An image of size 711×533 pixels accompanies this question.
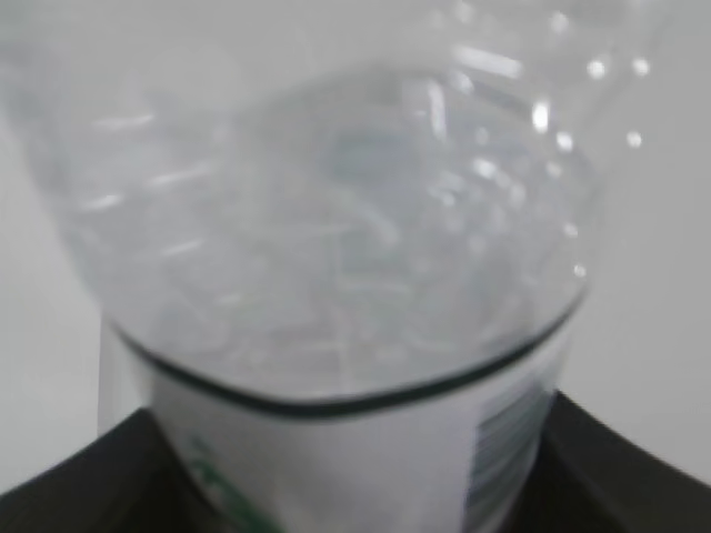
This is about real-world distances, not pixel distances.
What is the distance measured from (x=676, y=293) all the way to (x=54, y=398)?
16.16 inches

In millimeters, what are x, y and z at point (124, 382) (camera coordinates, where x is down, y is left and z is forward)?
(111, 190, 449)

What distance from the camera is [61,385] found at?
16.01 inches

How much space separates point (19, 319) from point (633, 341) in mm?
392

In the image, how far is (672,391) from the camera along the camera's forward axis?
28.7cm

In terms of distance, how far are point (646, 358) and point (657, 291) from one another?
3.6 centimetres

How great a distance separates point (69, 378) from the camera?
415mm

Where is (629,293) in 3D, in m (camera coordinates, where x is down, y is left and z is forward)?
(0.026, -0.149, 0.302)

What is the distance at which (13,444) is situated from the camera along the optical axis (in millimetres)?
348

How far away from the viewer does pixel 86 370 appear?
42.9 centimetres

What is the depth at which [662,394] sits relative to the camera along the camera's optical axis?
288mm

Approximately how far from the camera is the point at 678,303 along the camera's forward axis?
0.29 meters

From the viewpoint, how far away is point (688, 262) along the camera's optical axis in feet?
0.96

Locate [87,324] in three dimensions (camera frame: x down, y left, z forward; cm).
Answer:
(5.9, 20.3, 41.3)

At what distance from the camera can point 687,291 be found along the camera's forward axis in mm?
288
